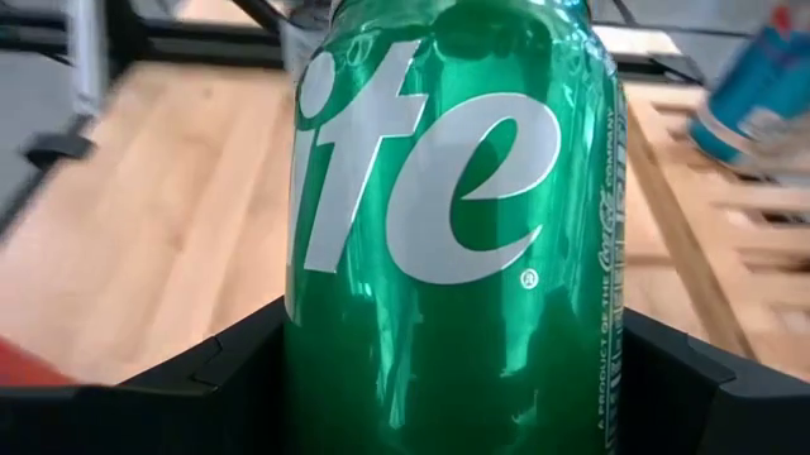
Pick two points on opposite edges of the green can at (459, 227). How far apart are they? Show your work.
Actual span ≈ 5.6 cm
Opposite edges: (290, 224), (622, 231)
Span in the image = √((622 − 290)² + (231 − 224)²) = 332 px
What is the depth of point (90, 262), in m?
0.344
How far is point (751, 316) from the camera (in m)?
0.162
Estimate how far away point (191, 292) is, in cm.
33.4
